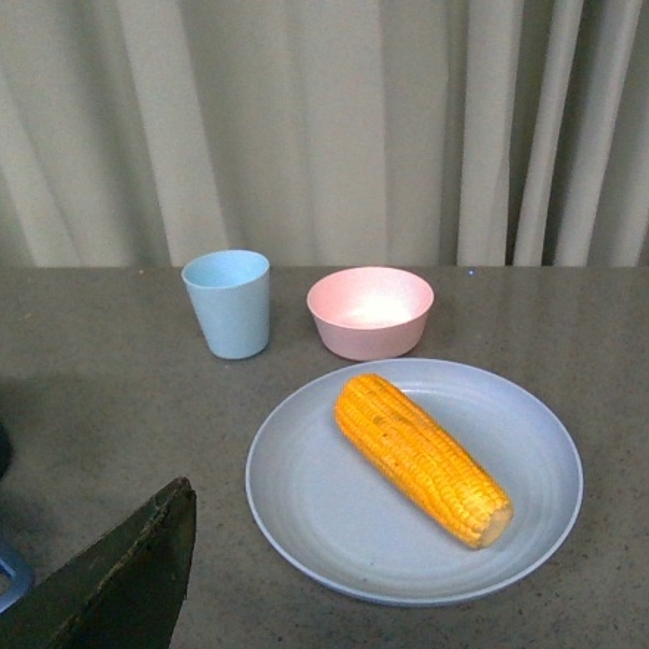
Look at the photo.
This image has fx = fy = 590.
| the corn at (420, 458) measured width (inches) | 1.9 |
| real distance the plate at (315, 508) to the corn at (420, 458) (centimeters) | 8.0 |
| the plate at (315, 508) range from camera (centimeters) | 38.8 |
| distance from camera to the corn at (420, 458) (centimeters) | 36.9 |
